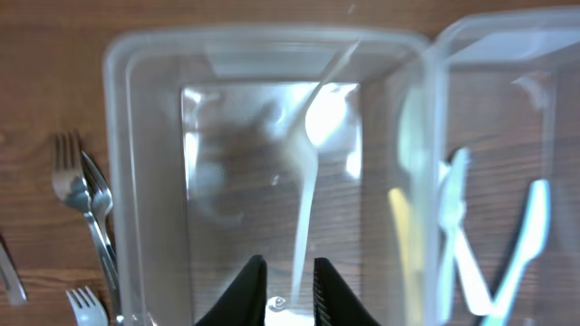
Gripper needs to go left or right to reach the metal fork at (69, 181)?
left

Align with the pale plastic utensil at (530, 244): left or right?
right

How much distance separates the camera from the metal fork at (69, 181) in m?
0.255

How far off is the pale plastic utensil at (530, 244) from whoever took this picture in m?
0.286

